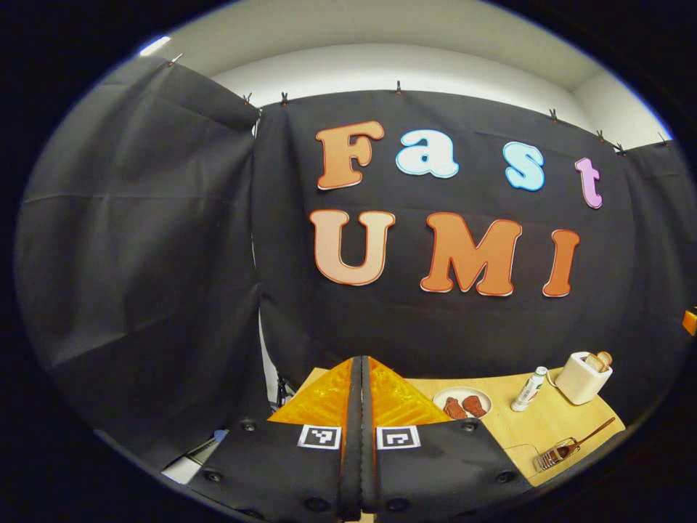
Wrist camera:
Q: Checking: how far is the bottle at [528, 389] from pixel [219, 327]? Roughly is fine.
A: 105 centimeters
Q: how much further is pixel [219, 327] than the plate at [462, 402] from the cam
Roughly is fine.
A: 23 centimeters
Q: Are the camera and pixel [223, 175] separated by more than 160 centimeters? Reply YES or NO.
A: NO
